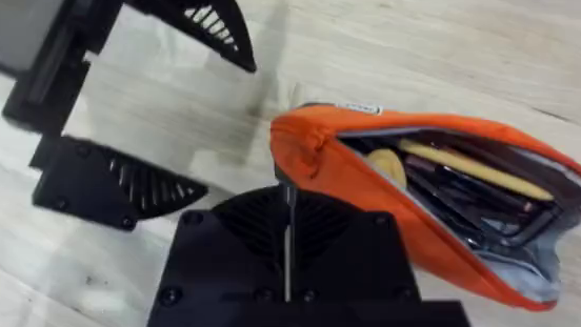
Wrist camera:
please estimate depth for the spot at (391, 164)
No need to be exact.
30 cm

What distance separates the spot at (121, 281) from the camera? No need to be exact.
35 cm

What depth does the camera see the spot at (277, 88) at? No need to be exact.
37 cm

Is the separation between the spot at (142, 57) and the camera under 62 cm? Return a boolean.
true

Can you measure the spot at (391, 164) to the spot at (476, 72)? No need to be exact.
13 cm

